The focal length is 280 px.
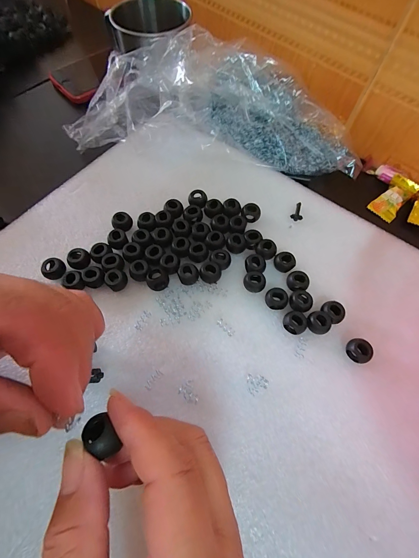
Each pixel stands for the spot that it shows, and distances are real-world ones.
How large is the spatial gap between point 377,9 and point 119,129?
250 millimetres

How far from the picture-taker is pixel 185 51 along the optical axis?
0.866 feet

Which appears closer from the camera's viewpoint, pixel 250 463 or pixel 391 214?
pixel 250 463

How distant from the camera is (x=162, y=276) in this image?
0.707ft

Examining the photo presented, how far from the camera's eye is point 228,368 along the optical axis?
204mm

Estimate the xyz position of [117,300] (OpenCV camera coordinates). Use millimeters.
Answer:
(-74, 17, 222)

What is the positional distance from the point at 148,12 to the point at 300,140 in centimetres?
21.8

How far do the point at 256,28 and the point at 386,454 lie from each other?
419mm

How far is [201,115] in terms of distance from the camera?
0.949ft

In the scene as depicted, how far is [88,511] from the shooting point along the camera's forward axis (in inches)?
3.86

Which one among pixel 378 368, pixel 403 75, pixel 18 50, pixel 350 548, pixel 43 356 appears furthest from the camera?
pixel 18 50

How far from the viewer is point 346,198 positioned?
0.286m

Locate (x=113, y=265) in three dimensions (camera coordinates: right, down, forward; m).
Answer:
(-0.077, -0.011, 0.220)

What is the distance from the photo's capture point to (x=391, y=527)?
0.168m

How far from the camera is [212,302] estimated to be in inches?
8.77

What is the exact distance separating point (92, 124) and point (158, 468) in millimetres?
308

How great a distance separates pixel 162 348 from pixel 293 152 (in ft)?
0.799

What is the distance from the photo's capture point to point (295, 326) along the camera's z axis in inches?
8.23

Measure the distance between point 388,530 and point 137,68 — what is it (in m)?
0.410

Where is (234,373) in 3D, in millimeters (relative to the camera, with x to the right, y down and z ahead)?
(18, 69, 202)

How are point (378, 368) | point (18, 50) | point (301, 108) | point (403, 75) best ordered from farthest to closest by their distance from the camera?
point (18, 50)
point (301, 108)
point (403, 75)
point (378, 368)

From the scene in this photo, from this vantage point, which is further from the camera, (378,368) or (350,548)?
(378,368)

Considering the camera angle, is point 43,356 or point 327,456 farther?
point 327,456
